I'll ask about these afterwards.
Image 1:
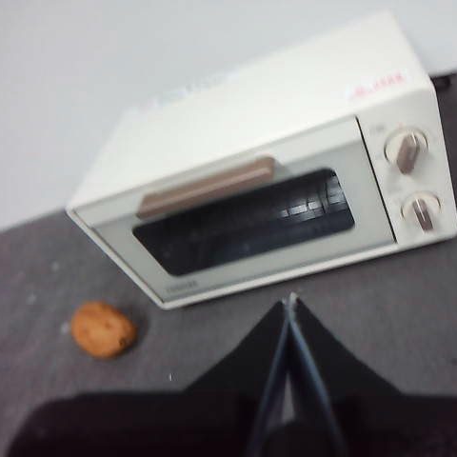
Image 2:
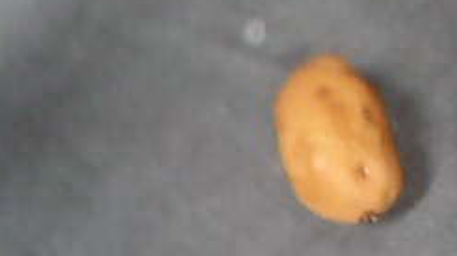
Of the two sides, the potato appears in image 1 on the left.
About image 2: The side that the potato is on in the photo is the right.
